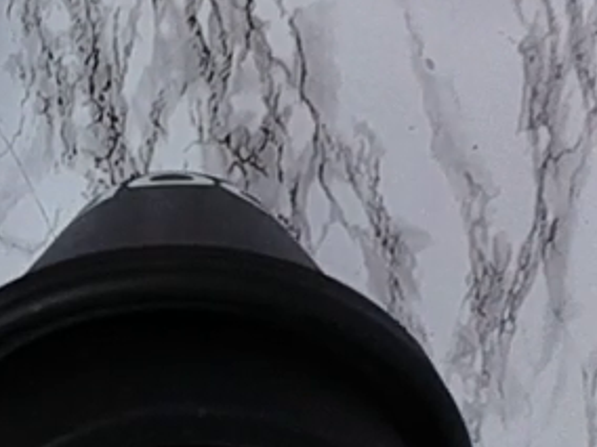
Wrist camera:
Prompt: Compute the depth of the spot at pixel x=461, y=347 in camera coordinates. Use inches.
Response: About 15.0 inches from the camera.

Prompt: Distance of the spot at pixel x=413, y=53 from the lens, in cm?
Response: That's 34.8 centimetres.

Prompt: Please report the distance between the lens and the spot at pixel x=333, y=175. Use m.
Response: 0.338 metres.

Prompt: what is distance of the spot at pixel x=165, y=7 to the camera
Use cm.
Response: I'd estimate 29.7 centimetres.

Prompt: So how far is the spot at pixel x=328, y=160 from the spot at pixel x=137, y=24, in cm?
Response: roughly 10.7 centimetres

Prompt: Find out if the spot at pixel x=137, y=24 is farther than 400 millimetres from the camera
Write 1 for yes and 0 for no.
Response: 0

